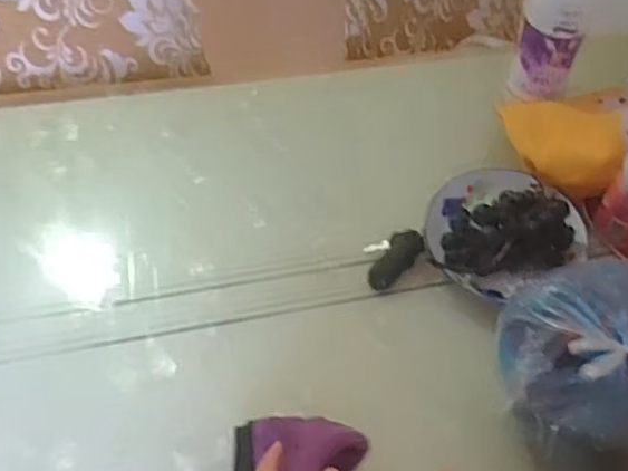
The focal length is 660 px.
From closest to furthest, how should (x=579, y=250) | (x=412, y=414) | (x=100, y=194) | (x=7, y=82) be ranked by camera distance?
1. (x=412, y=414)
2. (x=579, y=250)
3. (x=100, y=194)
4. (x=7, y=82)

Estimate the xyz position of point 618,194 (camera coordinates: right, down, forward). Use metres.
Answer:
(0.354, -0.048, 0.732)

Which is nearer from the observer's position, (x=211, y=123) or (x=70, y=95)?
(x=211, y=123)

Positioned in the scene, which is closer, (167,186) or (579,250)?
(579,250)

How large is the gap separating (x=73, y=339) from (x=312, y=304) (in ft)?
0.846

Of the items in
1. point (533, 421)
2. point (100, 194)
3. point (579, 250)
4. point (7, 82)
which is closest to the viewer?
point (533, 421)

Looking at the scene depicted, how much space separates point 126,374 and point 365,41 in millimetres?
677

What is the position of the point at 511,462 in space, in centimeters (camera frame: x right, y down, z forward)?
(20.0, 23.2, 63.6)

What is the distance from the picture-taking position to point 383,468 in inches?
25.44

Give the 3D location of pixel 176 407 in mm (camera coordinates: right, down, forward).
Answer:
(-140, 178, 685)

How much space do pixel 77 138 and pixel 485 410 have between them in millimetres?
617

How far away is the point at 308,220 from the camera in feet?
2.715

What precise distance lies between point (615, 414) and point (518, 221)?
0.916 feet

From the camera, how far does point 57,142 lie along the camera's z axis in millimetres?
901

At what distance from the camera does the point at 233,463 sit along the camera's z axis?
62.9cm

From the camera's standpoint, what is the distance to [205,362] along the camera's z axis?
0.712 meters

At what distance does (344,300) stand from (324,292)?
2.6 cm

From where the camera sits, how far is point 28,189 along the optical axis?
86.9 centimetres

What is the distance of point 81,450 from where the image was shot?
2.177 feet

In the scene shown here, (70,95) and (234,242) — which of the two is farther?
(70,95)

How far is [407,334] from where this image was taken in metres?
0.721

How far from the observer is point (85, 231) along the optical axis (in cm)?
82.3

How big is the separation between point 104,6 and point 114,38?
0.157 ft
